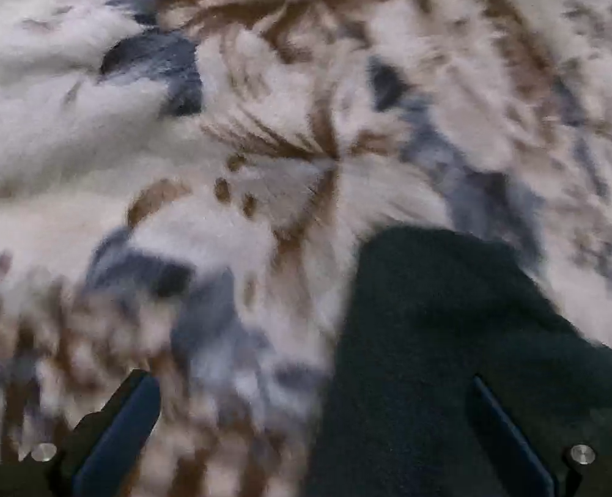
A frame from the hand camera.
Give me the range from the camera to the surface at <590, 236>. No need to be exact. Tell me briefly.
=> Approximately 0.20 m.
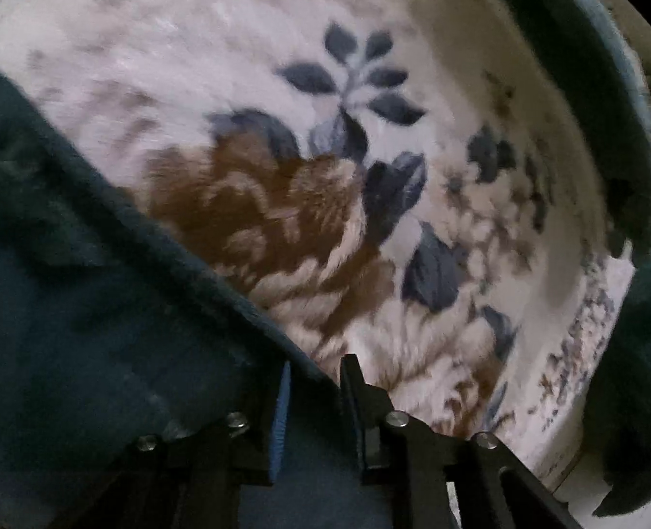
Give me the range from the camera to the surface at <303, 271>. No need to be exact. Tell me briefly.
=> Approximately 0.12 m.
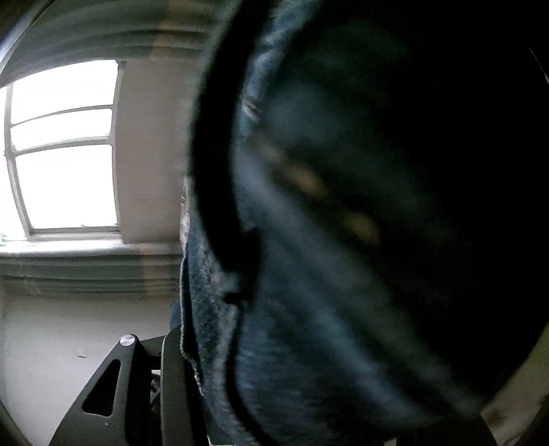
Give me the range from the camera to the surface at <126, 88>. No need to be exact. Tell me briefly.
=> Approximately 0.71 m.
